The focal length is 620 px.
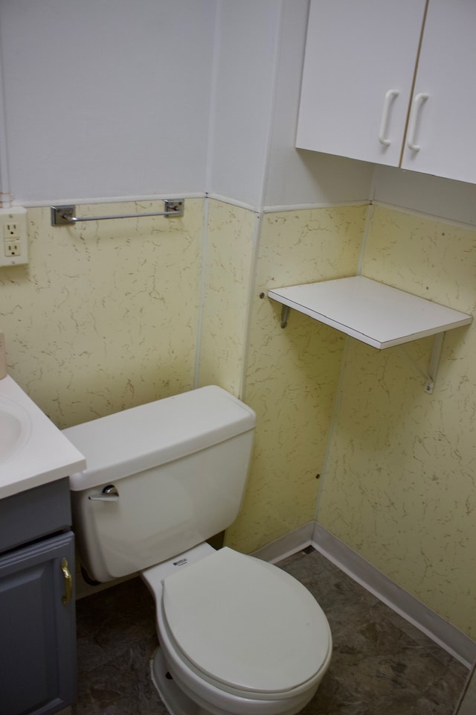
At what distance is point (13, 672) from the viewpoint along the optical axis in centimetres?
128

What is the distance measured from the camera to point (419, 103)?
1.25 metres

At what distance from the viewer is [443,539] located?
175 centimetres

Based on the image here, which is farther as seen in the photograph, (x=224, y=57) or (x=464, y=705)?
(x=224, y=57)

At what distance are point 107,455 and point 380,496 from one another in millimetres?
933

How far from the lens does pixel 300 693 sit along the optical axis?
1.28 metres

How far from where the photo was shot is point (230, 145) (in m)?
1.54

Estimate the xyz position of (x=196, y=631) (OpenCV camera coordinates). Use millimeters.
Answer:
(-90, 596, 1350)

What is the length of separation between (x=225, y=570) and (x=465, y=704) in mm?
667

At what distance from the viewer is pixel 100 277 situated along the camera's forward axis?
4.97 ft

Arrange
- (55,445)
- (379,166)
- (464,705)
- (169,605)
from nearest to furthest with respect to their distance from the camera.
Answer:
(464,705) → (55,445) → (169,605) → (379,166)

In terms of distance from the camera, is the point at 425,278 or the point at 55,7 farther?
the point at 425,278

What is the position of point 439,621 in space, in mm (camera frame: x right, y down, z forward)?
(593, 774, 1822)

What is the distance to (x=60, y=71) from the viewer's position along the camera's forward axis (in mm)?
1298

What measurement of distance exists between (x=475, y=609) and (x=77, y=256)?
4.65ft

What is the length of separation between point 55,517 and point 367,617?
1.14m

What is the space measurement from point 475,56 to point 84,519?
4.01 feet

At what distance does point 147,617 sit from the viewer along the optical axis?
182 cm

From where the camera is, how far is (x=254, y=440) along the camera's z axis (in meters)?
1.79

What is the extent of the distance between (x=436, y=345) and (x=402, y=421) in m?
0.28

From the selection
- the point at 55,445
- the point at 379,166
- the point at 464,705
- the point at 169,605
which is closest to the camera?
the point at 464,705

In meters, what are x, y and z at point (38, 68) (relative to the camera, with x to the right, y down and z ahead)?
(-0.41, -0.59, 1.27)

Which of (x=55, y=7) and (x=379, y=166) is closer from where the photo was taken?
(x=55, y=7)
